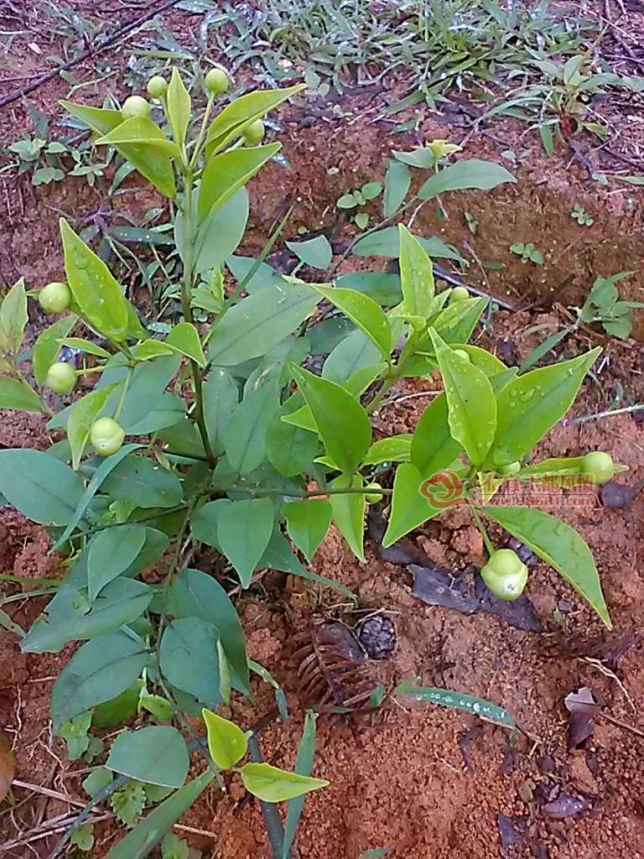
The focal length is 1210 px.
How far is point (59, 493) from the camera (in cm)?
72.2
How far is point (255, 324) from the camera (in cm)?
67.6
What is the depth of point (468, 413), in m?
0.56
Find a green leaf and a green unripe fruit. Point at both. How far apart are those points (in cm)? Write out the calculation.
Green leaf: at (467, 402), depth ≈ 55.3 cm
Green unripe fruit: at (505, 575), depth ≈ 53.9 cm
Difference across the image ≈ 7.9 cm
Depth difference = 55.3 - 53.9 = 1.4 cm
Straight-line distance = √(difference across the image² + depth difference²) = √(7.9² + 1.4²) = 8.0 cm
